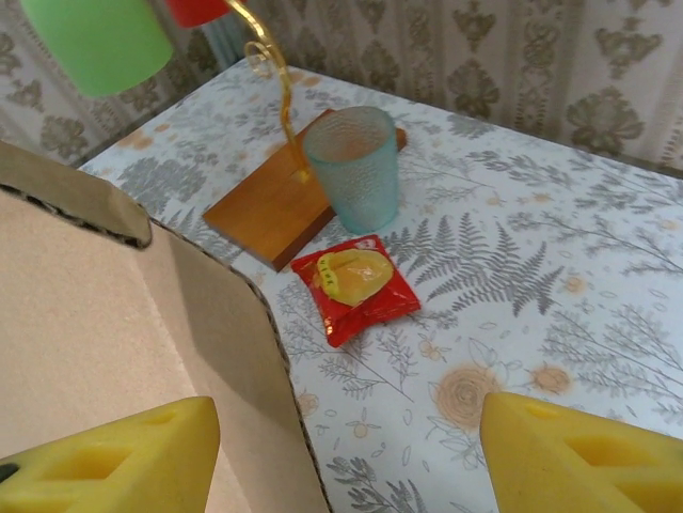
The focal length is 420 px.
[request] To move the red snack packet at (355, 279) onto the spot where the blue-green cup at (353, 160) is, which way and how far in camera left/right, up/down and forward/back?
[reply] 0.2 centimetres to the left; 9.0 centimetres up; 2.3 centimetres back
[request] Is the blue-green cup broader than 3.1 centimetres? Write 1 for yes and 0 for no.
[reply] 1
